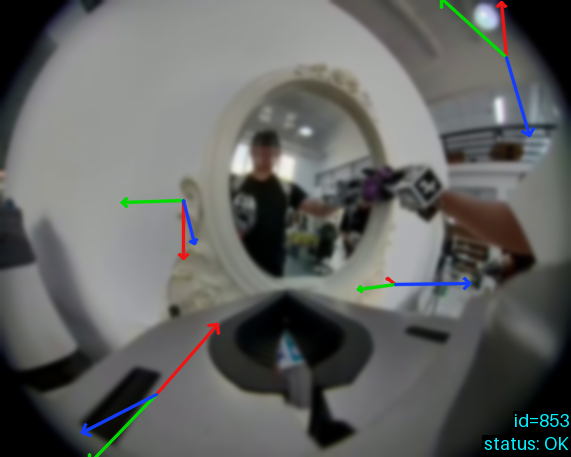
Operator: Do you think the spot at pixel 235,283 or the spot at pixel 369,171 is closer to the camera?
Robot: The spot at pixel 235,283.
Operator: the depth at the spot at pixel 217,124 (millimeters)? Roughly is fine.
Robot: 196 millimetres.
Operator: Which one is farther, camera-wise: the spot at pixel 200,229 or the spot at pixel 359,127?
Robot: The spot at pixel 359,127.
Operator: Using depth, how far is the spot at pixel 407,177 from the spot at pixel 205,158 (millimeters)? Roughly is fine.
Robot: 415 millimetres.
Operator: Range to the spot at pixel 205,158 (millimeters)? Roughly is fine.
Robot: 201 millimetres.
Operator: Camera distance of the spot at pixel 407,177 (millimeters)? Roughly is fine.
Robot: 230 millimetres.
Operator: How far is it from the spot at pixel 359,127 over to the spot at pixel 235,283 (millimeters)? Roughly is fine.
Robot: 588 millimetres.
